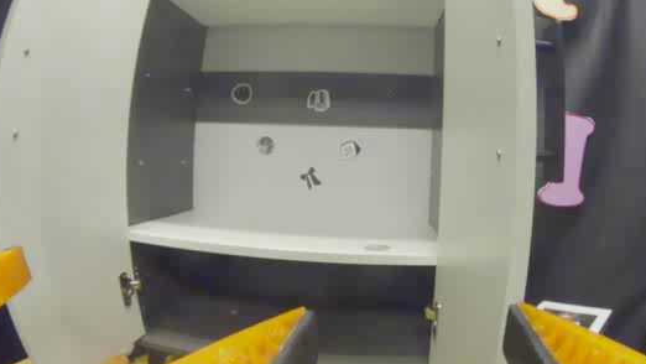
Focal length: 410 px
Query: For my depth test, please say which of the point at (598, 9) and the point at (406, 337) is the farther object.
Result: the point at (598, 9)
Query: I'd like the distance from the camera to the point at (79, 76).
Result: approximately 16.9 in
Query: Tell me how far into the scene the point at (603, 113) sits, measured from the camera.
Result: approximately 36.6 in
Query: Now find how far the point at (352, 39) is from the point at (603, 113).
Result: approximately 30.8 in
